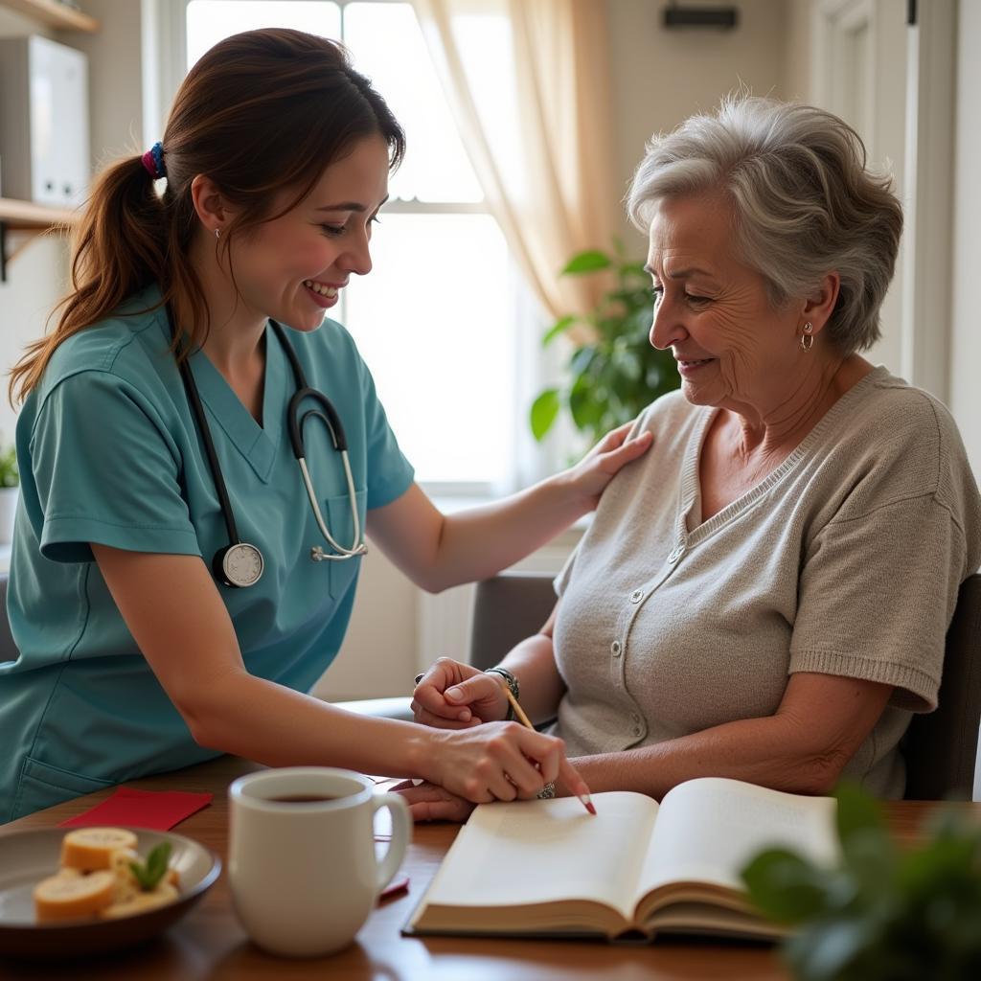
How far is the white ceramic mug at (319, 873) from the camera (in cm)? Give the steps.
Edge pixels: (312, 767), (312, 956)
Real span ~ 13.0 cm
Span in the image = 956 - 767 = 189 px
Focal length ~ 1170 px
Depth = focal length * real span / span in the image = 1170 * 13.0 / 189 = 80.5 cm
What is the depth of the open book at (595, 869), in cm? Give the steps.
Edge pixels: (445, 856), (831, 861)
Real span ~ 31.4 cm
Span in the image = sqrt((831 - 445)**2 + (861 - 856)**2) = 386 px
Depth = focal length * real span / span in the image = 1170 * 31.4 / 386 = 95.2 cm
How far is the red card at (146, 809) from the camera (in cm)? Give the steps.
Edge pixels: (62, 825), (211, 795)
Real span ~ 15.3 cm
Span in the image = sqrt((211 - 62)**2 + (825 - 795)**2) = 152 px
Depth = focal length * real span / span in the image = 1170 * 15.3 / 152 = 117.8 cm
